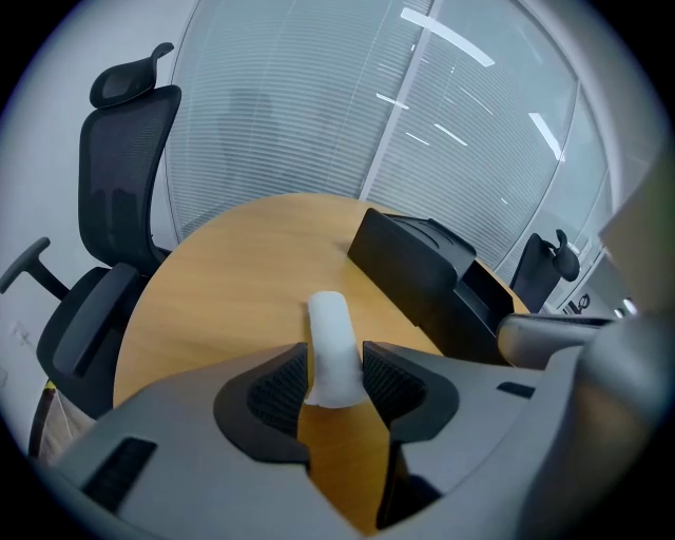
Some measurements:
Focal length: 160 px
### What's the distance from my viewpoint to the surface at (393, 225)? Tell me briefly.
In this image, the depth of the surface at (393, 225) is roughly 17.0 cm.

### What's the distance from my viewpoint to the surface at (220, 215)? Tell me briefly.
In this image, the depth of the surface at (220, 215) is roughly 22.4 cm.

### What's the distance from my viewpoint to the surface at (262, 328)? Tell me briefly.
In this image, the depth of the surface at (262, 328) is roughly 11.6 cm.

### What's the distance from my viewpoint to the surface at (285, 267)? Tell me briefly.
In this image, the depth of the surface at (285, 267) is roughly 17.8 cm.

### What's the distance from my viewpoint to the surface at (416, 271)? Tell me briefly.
In this image, the depth of the surface at (416, 271) is roughly 15.7 cm.

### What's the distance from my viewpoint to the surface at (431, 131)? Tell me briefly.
In this image, the depth of the surface at (431, 131) is roughly 46.7 cm.

